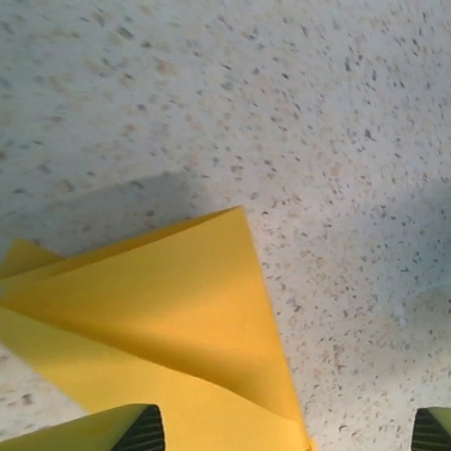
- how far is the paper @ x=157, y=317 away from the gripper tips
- around 79 mm
